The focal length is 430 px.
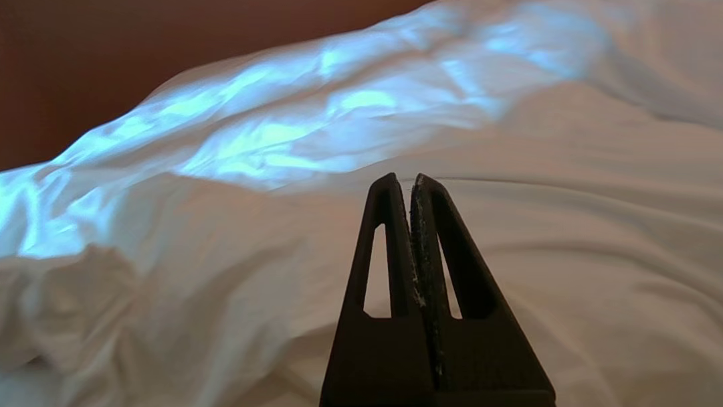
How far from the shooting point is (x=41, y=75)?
2254 millimetres

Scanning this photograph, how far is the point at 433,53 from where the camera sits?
1.220 meters

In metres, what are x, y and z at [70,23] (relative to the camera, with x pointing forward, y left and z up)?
(2.162, 1.406, 0.874)

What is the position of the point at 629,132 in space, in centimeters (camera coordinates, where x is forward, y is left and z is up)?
(57.9, -36.9, 9.8)

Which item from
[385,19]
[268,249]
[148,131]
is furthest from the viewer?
[385,19]

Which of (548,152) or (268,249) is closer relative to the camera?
(268,249)

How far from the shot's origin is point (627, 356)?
401mm

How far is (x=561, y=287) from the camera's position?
1.397 feet

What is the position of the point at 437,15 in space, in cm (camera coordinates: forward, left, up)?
(154.6, -27.7, 67.5)

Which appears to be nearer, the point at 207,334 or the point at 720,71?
the point at 207,334

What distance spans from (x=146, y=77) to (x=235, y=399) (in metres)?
2.378

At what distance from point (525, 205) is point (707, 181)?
0.184 metres

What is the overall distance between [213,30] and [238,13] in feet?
0.517

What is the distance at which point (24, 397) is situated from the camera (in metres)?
0.499

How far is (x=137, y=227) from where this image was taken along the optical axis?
512 millimetres

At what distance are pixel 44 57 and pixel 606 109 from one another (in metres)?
2.544

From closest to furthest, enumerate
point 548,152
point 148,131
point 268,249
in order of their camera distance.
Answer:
point 268,249, point 548,152, point 148,131

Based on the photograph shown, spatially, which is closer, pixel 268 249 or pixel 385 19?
pixel 268 249

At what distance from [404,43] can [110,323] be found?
1186 millimetres

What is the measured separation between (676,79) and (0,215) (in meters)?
1.035

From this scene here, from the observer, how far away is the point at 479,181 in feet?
1.766

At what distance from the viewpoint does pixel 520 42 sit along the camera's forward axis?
1.079 m

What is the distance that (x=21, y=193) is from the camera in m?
0.632
